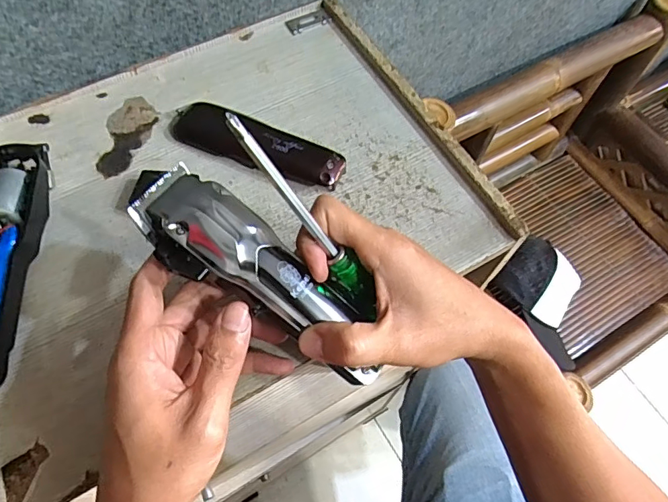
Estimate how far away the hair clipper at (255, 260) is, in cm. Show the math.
Opposite edges: (142, 170), (323, 321)
Physical size ≈ 13.6 cm
Size in the image = √((323 − 142)² + (321 − 170)²) = 236 px
Focal length ≈ 500 px
Distance from the camera = focal length × physical size / size in the image = 500 × 13.6 / 236 = 28.8 cm
